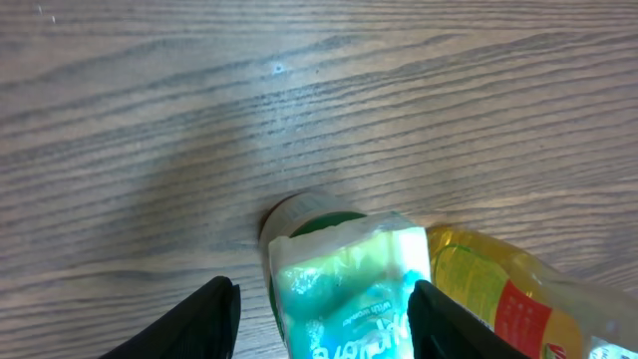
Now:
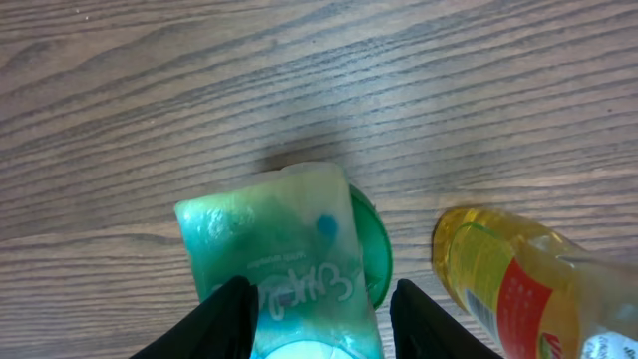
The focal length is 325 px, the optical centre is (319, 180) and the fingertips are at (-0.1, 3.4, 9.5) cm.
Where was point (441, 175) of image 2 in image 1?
[422, 199]
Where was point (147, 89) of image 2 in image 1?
[132, 108]
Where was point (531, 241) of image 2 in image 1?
[521, 266]
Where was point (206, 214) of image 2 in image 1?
[308, 277]
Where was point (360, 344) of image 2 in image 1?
out of view
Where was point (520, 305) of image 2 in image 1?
[521, 320]
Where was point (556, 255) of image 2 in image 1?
[546, 279]
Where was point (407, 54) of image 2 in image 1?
[399, 90]
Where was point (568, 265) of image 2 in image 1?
[557, 287]
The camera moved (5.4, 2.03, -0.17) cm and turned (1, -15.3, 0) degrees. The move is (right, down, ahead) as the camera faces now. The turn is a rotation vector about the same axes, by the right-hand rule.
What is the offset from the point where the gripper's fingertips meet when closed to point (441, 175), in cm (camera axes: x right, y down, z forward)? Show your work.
In image 1: (422, 199)
Lens distortion: small
With the camera's turn undone = (422, 199) rotated by (-1, 15.3, 0) degrees = (529, 208)
Shift in x = 529 − 441 = 88 px
Pixels from centre = 529 − 319 = 210 px
Depth = (focal length × move right − pixels from centre × move ahead) / shift = (325 × 5.4 − 210 × (-0.17)) / 88 = (1755 − (-35.7)) / 88 = 1790.7 / 88 = 20.3 cm
Right of the camera = (x − centre x) × depth / focal length = (441 − 319) × 20.3 / 325 = 7.6 cm
Down from the camera = (y − centre y) × depth / focal length = (175 − 180) × 20.3 / 325 = -0.3 cm
Offset = (right, down, depth) − fingertips = (7.6, -0.3, 20.3) − (-0.1, 3.4, 9.5) = (7.7, -3.7, 10.8) cm
Would the fingertips close on that exact spot? no
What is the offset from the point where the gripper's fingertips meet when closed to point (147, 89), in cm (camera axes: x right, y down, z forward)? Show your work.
In image 1: (132, 108)
Lens distortion: small
With the camera's turn undone = (132, 108) rotated by (-1, 15.3, 0) degrees = (235, 121)
Shift in x = 235 − 147 = 88 px
Pixels from centre = 235 − 319 = -84 px
Depth = (focal length × move right − pixels from centre × move ahead) / shift = (325 × 5.4 − (-84) × (-0.17)) / 88 = (1755 − 14.28) / 88 = 1740.72 / 88 = 19.8 cm
Right of the camera ≈ -10.6 cm
Down from the camera ≈ -5.6 cm
Offset = (right, down, depth) − fingertips = (-10.6, -5.6, 19.8) − (-0.1, 3.4, 9.5) = (-10.5, -9.0, 10.3) cm
Would the fingertips close on that exact spot? no
